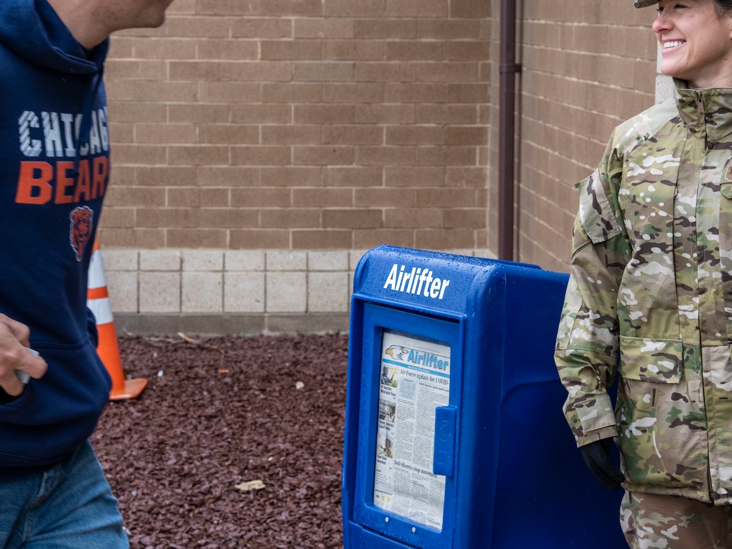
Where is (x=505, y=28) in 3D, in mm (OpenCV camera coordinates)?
(783, -1383, 6762)

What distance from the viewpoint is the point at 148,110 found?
23.8 feet

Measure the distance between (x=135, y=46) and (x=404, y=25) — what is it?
163 cm

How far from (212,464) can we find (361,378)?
254cm

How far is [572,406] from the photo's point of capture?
9.30 feet

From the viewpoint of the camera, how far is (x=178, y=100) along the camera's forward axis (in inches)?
286

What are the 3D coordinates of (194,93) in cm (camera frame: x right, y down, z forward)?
(-104, -110, 726)

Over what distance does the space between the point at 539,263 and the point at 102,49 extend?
4359 millimetres

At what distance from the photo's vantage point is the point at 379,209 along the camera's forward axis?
24.5 feet

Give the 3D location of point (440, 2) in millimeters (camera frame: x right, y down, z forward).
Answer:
(453, -1651, 7262)

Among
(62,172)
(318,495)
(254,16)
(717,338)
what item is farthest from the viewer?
(254,16)

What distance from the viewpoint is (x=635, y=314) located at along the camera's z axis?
9.44ft

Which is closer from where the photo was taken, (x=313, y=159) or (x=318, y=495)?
(x=318, y=495)

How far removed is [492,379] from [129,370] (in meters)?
4.38

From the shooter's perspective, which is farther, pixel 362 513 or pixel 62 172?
pixel 362 513

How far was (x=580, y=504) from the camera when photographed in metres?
3.13

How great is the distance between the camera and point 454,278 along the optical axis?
290 centimetres

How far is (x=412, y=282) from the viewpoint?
3.01 metres

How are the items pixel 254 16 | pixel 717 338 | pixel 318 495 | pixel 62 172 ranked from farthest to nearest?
1. pixel 254 16
2. pixel 318 495
3. pixel 717 338
4. pixel 62 172

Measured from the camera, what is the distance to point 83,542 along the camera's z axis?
7.46 ft

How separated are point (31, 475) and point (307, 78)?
17.6 ft

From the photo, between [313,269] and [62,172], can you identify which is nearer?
[62,172]

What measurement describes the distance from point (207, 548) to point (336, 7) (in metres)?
3.74
